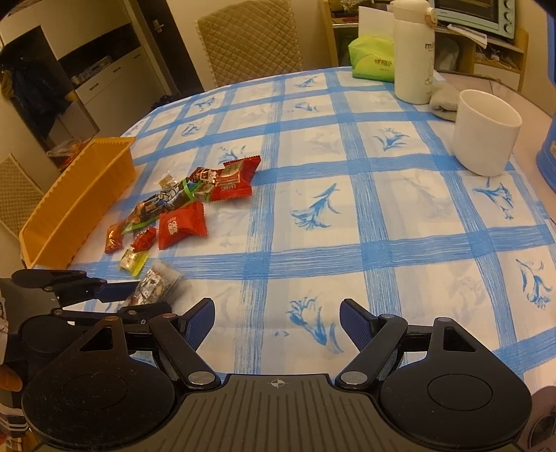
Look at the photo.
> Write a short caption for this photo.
Gripper reaching over snacks on a table
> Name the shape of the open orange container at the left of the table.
Rectangular box
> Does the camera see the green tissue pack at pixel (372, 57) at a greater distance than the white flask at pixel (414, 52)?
yes
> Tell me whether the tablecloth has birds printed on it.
Yes, it does.
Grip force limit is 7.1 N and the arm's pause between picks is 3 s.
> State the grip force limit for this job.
The grip force limit is 7.1 N.
